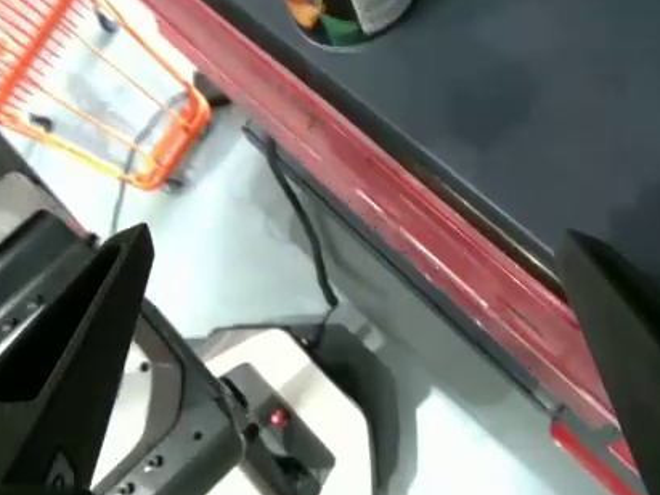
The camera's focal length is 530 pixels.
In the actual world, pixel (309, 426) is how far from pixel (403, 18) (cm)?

97.7cm

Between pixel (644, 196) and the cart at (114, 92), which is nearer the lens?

pixel (644, 196)

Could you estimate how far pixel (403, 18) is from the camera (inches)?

10.0in

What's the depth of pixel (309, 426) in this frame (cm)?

109.7cm

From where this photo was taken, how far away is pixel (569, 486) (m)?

0.990m

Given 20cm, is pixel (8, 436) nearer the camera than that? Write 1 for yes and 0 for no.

1

